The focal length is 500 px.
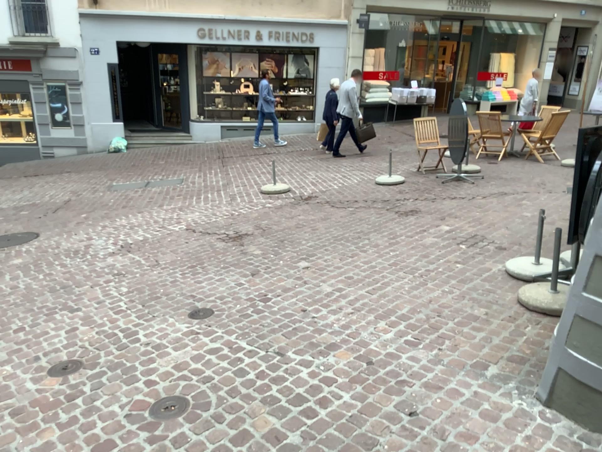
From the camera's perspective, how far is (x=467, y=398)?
8.04 ft

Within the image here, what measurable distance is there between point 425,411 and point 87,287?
3.12m

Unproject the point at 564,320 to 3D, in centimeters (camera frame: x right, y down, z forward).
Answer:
(121, 42, 225)

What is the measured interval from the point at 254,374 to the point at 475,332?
140cm

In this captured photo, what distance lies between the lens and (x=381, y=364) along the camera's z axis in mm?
2797

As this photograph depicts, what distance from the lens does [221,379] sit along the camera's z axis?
2766 mm

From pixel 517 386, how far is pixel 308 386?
1065mm

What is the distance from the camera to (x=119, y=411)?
254 centimetres

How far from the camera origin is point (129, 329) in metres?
3.44

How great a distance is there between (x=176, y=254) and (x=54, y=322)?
152 cm

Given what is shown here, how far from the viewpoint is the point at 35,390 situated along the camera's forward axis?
278 centimetres

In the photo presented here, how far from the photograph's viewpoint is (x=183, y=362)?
9.73ft

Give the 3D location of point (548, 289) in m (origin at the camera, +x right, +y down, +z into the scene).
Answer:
(1.74, 0.44, 3.44)

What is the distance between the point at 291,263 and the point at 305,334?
1.35 m

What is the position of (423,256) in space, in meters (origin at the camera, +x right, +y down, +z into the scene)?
(1.15, 0.27, 4.50)

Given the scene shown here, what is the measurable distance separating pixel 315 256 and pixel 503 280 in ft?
5.36

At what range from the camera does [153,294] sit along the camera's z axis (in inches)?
158

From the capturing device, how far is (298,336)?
10.4 ft
